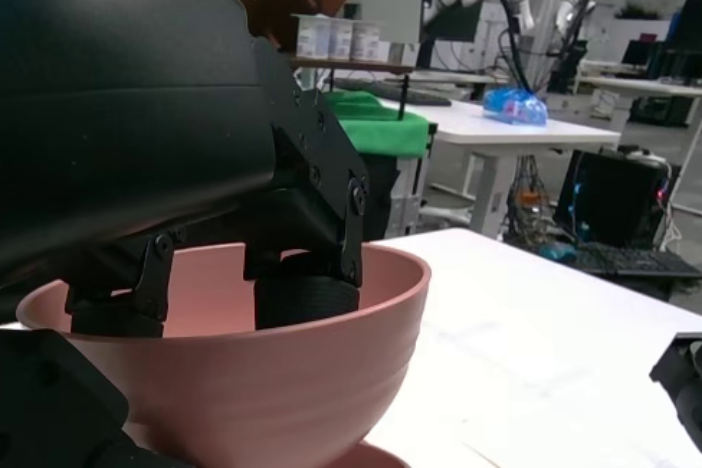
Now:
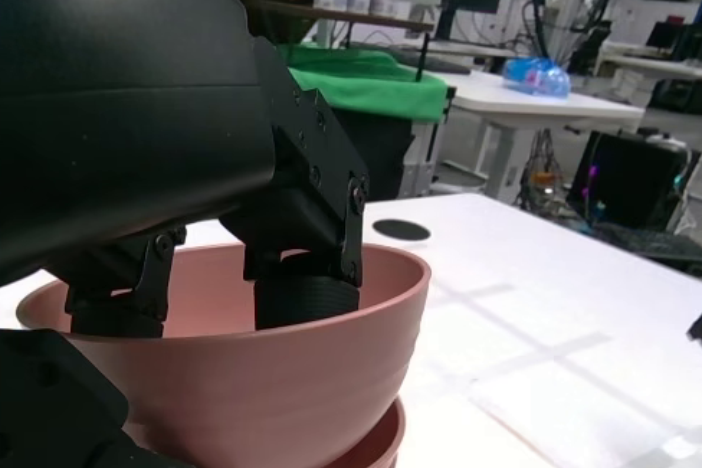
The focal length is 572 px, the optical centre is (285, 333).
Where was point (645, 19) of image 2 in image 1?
[619, 37]
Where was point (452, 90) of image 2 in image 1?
[433, 126]
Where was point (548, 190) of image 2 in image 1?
[535, 209]
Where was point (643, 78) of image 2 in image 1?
[620, 97]
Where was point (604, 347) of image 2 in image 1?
[587, 380]
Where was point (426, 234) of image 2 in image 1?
hidden
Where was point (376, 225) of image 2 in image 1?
hidden
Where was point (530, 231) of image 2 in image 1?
[513, 264]
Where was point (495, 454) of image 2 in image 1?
out of view
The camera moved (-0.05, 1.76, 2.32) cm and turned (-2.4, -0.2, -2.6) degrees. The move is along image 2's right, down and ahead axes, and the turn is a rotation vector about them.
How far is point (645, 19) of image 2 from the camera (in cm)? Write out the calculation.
Same point in image 1: (619, 37)
Lens distortion: small
Corrected for the turn = (619, 37) rotated by (2.4, 0.2, 2.6) degrees = (643, 21)
Disparity in x = 643 - 645 = -2 px, too small to triangulate
Depth ≈ 495.4 cm
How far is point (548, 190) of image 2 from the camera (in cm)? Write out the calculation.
Same point in image 1: (535, 209)
Lens distortion: small
Corrected for the turn = (535, 209) rotated by (2.4, 0.2, 2.6) degrees = (546, 195)
Disparity in y = 195 - 190 = 5 px, too small to triangulate
Depth ≈ 257.8 cm
